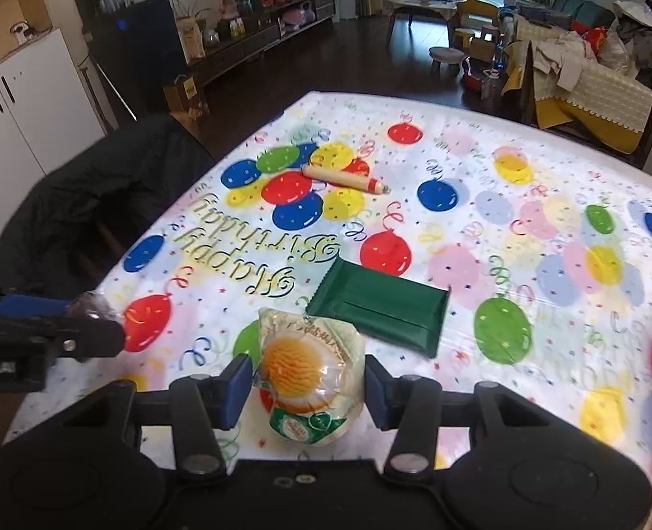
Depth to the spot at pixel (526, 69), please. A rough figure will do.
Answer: 139 centimetres
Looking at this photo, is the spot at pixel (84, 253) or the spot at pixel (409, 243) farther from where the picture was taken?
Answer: the spot at pixel (84, 253)
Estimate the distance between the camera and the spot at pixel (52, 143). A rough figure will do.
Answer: 126 centimetres
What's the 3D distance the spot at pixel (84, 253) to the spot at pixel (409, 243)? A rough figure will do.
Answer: 41 centimetres
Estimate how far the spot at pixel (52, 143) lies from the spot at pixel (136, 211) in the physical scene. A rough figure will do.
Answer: 144 centimetres
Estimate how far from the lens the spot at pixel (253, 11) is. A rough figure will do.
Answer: 242 centimetres
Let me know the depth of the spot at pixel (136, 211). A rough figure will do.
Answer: 43 centimetres
